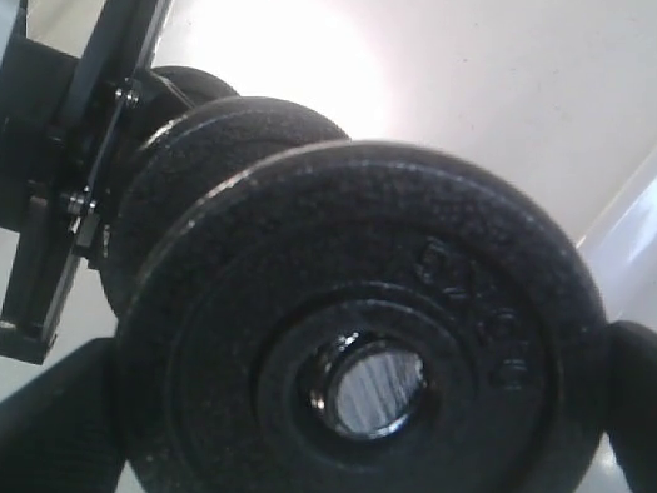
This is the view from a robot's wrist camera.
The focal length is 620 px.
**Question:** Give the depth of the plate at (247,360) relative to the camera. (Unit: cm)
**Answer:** I'd estimate 9.2 centimeters.

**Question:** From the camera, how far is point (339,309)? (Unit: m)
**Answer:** Somewhere near 0.091 meters.

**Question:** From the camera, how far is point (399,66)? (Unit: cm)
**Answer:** Maybe 32.3 centimeters.

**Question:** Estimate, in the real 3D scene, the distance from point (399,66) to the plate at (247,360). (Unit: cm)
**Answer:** About 26.1 centimeters.

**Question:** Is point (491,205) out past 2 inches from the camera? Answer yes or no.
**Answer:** yes

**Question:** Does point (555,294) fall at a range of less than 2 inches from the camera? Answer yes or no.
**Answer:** no

